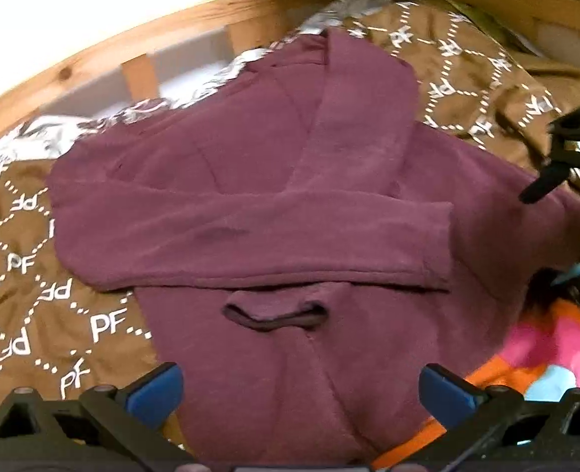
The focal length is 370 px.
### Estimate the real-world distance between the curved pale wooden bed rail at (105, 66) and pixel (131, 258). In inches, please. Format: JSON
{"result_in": 14.2}

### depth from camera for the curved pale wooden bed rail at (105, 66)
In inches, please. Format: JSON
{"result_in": 18.5}

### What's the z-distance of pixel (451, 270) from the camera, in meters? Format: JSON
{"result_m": 0.249}

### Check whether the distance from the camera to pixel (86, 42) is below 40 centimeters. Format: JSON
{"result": false}

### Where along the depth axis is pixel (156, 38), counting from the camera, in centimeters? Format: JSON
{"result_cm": 49.2}

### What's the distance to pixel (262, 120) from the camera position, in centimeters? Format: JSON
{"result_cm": 39.4}

